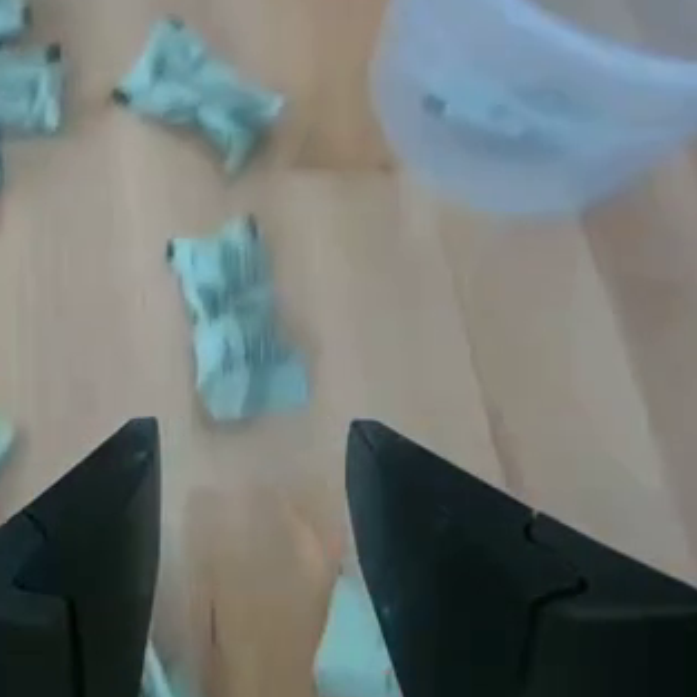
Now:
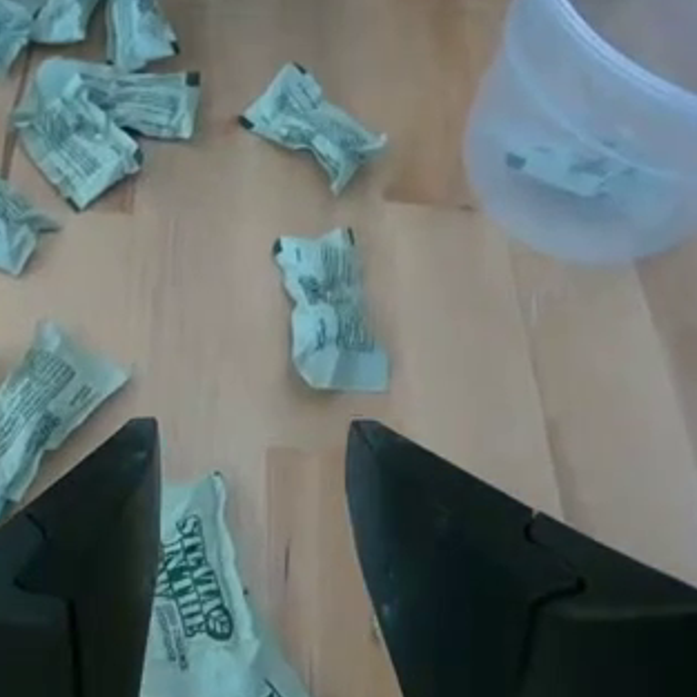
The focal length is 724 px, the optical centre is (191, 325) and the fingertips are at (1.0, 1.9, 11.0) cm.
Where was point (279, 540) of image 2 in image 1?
[202, 597]
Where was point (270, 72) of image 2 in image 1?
[142, 31]
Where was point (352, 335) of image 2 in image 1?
[263, 347]
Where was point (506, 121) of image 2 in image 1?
[420, 62]
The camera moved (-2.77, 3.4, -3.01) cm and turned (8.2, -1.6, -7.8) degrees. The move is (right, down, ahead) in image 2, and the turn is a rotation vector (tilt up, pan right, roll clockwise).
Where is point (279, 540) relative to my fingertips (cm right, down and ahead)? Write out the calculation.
Same point in image 1: (202, 597)
Lens distortion: small
Without the rotation = (202, 597) rotated by (-8.2, 1.6, 7.8) degrees = (177, 723)
Disparity in y = 723 - 540 = 183 px
Pixels from centre = 723 - 325 = 398 px
Depth = (focal length * move down - pixels from centre * move ahead) / disparity = (724 * 3.4 - 398 * (-3.01)) / 183 = (2461.6 - (-1197.98)) / 183 = 3659.58 / 183 = 20.0 cm
Right of the camera = (x - centre x) * depth / focal length = (279 - 191) * 20.0 / 724 = 2.4 cm
Down from the camera = (y - centre y) * depth / focal length = (540 - 325) * 20.0 / 724 = 5.9 cm
From the fingertips = (right, down, depth) - fingertips = (2.4, 5.9, 20.0) - (1.0, 1.9, 11.0) = (1.4, 4.0, 9.0) cm
Is that point where the fingertips would close? no
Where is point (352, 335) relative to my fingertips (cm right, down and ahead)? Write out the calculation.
Same point in image 1: (263, 347)
Lens distortion: small
Without the rotation = (263, 347) rotated by (-8.2, 1.6, 7.8) degrees = (274, 463)
Disparity in y = 463 - 335 = 128 px
Pixels from centre = 463 - 325 = 138 px
Depth = (focal length * move down - pixels from centre * move ahead) / disparity = (724 * 3.4 - 138 * (-3.01)) / 128 = (2461.6 - (-415.38)) / 128 = 2876.98 / 128 = 22.5 cm
Right of the camera = (x - centre x) * depth / focal length = (352 - 191) * 22.5 / 724 = 5.0 cm
Down from the camera = (y - centre y) * depth / focal length = (335 - 325) * 22.5 / 724 = 0.3 cm
From the fingertips = (right, down, depth) - fingertips = (5.0, 0.3, 22.5) - (1.0, 1.9, 11.0) = (4.0, -1.6, 11.5) cm
Is that point where the fingertips would close? no
